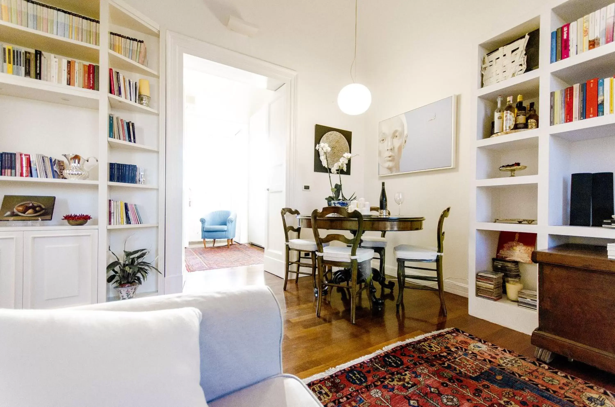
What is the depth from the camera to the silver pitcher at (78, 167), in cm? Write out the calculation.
Opposite edges: (66, 163), (98, 163)
True span across the line of sight ≈ 25.4 cm
Span in the image = 98 − 66 = 32 px
Focal length ≈ 260 px
Distance from the camera = focal length × true span / span in the image = 260 × 25.4 / 32 = 206.4 cm
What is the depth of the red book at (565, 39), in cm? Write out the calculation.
Opposite edges: (565, 24), (565, 58)
True span across the line of sight ≈ 23.8 cm
Span in the image = 58 − 24 = 34 px
Distance from the camera = focal length × true span / span in the image = 260 × 23.8 / 34 = 182.0 cm
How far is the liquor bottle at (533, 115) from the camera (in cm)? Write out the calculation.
Opposite edges: (532, 101), (532, 128)
True span across the line of sight ≈ 20.9 cm
Span in the image = 128 − 101 = 27 px
Distance from the camera = focal length × true span / span in the image = 260 × 20.9 / 27 = 201.3 cm
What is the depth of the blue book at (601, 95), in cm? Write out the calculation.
Opposite edges: (601, 78), (600, 116)
True span across the line of sight ≈ 23.7 cm
Span in the image = √((601 − 600)² + (116 − 78)²) = 38 px
Distance from the camera = focal length × true span / span in the image = 260 × 23.7 / 38 = 162.2 cm
